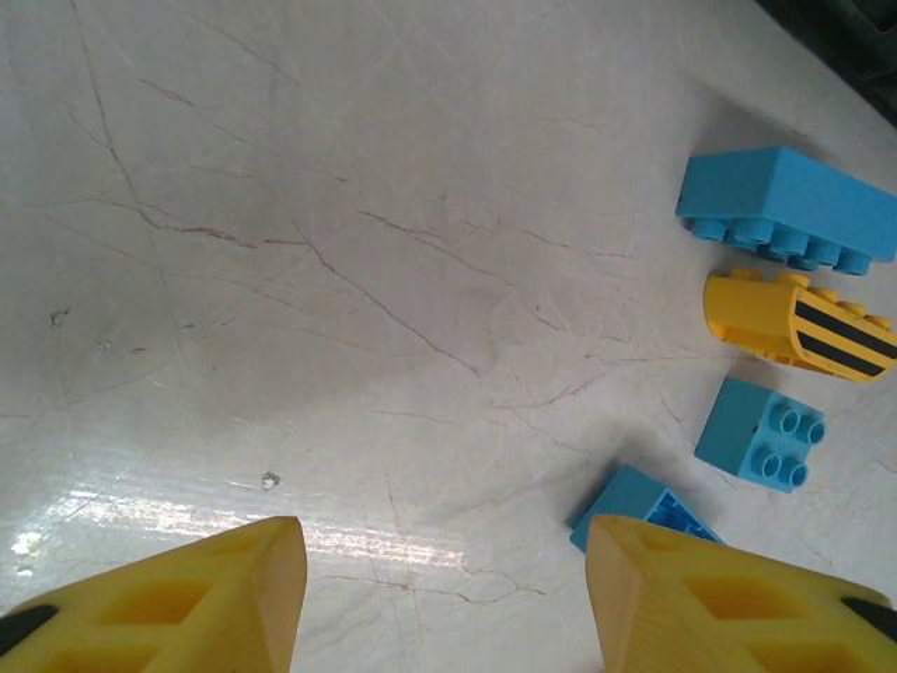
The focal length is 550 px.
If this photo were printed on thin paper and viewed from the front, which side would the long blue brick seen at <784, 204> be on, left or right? right
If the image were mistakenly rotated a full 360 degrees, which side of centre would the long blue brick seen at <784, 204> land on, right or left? right
